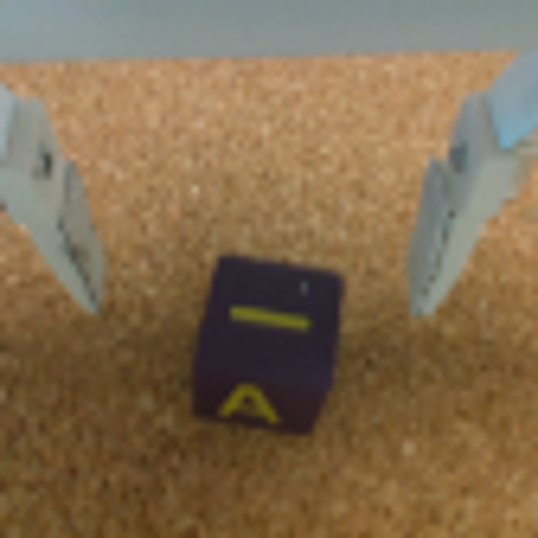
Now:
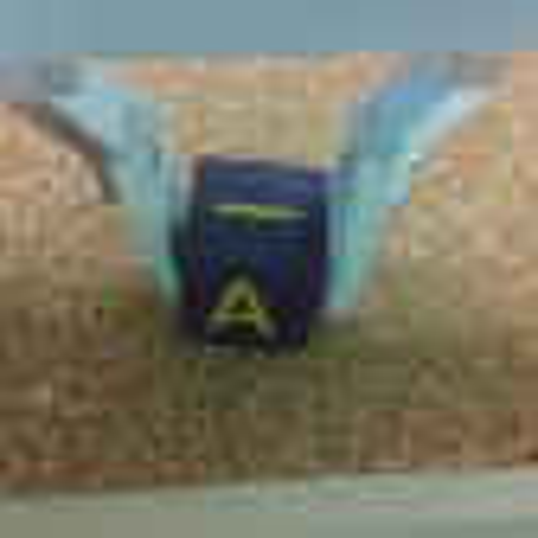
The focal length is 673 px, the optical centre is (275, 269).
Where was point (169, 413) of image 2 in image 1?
[92, 509]
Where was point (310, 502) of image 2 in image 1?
out of view
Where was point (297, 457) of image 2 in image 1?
out of view
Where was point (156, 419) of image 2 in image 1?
[79, 516]
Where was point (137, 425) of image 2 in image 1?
[60, 523]
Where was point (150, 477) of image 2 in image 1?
out of view
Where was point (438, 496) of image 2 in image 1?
out of view
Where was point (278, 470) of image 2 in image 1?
out of view
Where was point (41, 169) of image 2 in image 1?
out of view
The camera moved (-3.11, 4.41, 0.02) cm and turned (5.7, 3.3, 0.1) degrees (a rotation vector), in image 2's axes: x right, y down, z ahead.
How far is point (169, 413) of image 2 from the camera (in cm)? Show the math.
In image 1: (92, 509)
Lens distortion: small
Without the rotation = (92, 509) rotated by (-5.7, -3.3, -0.1) degrees = (41, 593)
Parallax in y = 593 - 413 = 180 px
Pixels from centre = 593 - 269 = 324 px
Depth = (focal length * move down - pixels from centre * move ahead) / parallax = (673 * 4.41 - 324 * 0.02) / 180 = (2967.93 - 6.48) / 180 = 2961.45 / 180 = 16.5 cm
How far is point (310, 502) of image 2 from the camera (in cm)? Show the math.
In image 1: out of view, so can't triangulate
Depth ~ 18.3 cm
